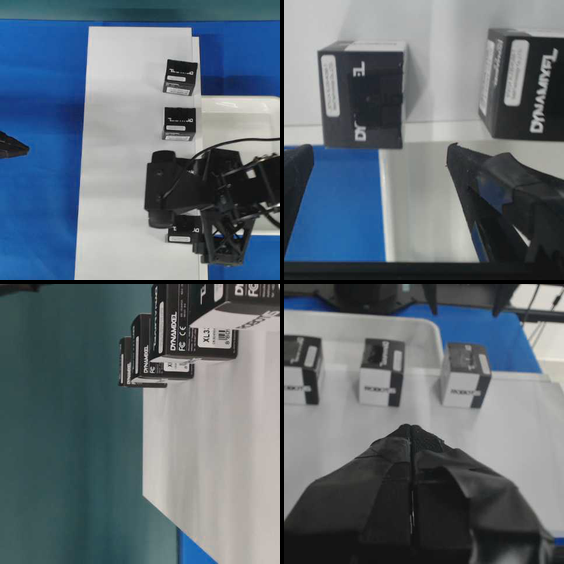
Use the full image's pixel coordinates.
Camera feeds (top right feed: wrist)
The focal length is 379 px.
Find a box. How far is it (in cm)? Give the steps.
Pixel: (360, 102)
Edges: (321, 94), (403, 95)
Apparent span = sqrt((403 - 321)^2 + (95 - 94)^2) = 82 px
Real span ≈ 4.7 cm
Distance from the camera = focal length * real span / apparent span = 379 * 4.7 / 82 = 21.7 cm
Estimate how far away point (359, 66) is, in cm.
20.8
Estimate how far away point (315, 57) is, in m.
0.26
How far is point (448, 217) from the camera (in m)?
0.39
